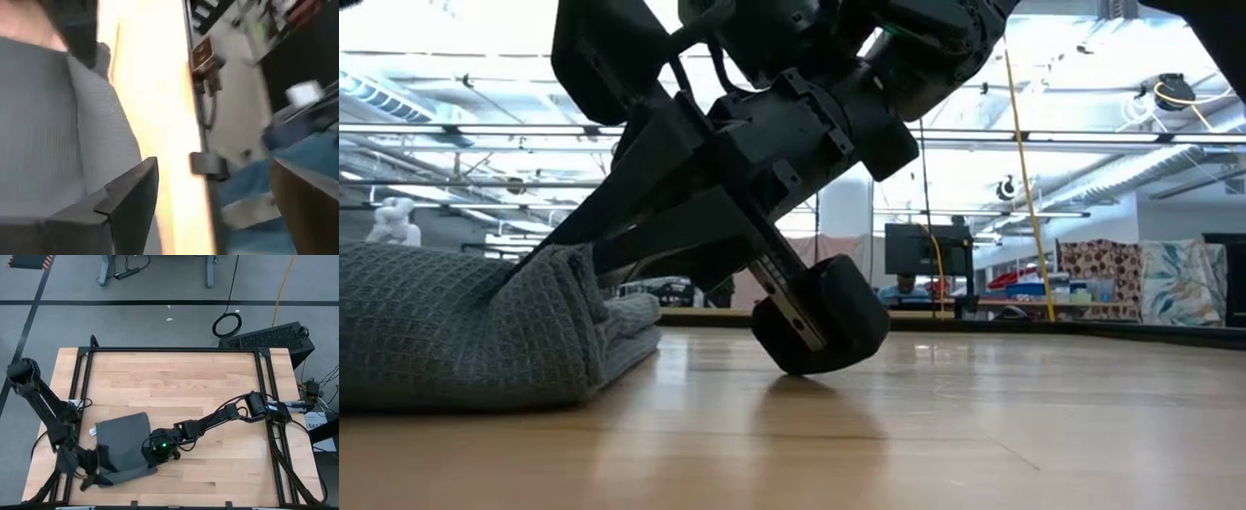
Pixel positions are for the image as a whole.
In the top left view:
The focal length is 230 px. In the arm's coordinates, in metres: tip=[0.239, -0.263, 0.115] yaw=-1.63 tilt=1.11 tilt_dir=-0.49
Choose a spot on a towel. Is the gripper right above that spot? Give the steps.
Towel: pixel (27, 113)
Spot straight below the gripper: (100, 221)
Error right in the picture ≈ -0.084 m
Error up in the picture ≈ 0.077 m
Picture right, in the arm's axes = (cos(yaw), sin(yaw)) = (cos(-1.63), sin(-1.63)) = (-0.059, -0.998)
Picture up, in the arm's axes = (-sin(yaw), cos(yaw)) = (0.998, -0.059)
Move = error right × picture right + error up × picture up = -0.084 × (-0.059, -0.998) + 0.077 × (0.998, -0.059) = (0.082, 0.079) m
New position = tip + move = (0.239, -0.263) + (0.082, 0.079) = (0.321, -0.184) m
Distance to move = √(0.082² + 0.079²) = 0.114 m
Lined up (within 0.02 m)? 0.114 ≥ 0.02, so no
